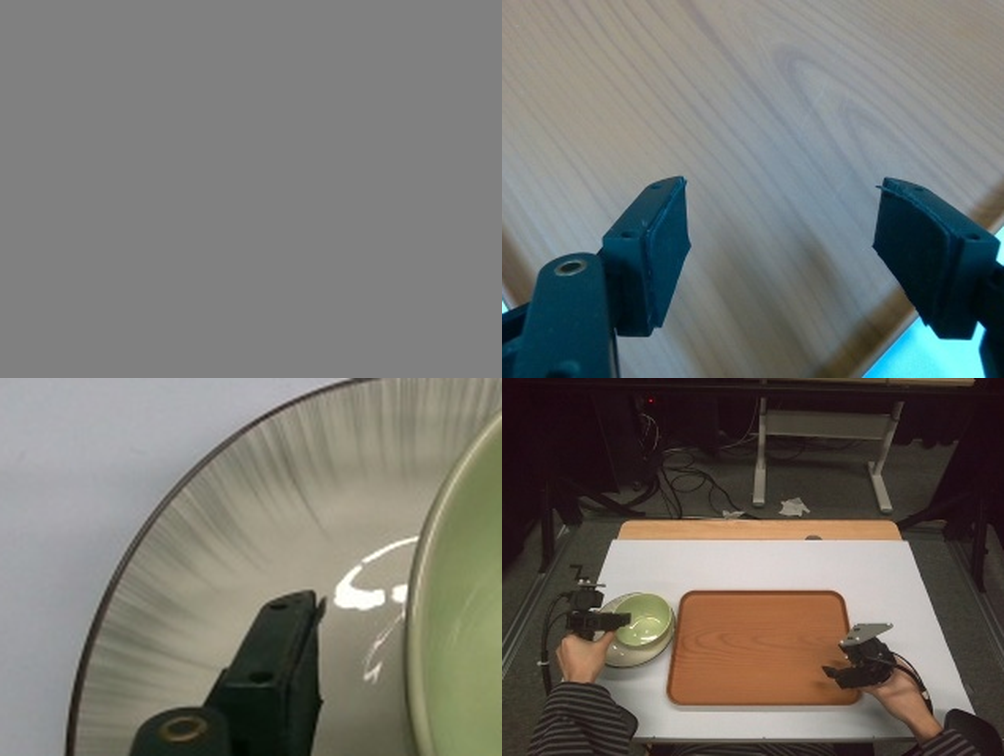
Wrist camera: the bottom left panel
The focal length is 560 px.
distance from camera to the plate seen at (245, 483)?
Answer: Roughly 5.7in.
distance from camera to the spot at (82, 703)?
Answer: Roughly 4.9in.
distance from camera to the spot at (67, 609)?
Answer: Roughly 6.4in.
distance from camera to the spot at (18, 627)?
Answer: Roughly 6.4in.
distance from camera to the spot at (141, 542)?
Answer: Roughly 5.2in.
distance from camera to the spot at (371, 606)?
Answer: Roughly 5.9in.
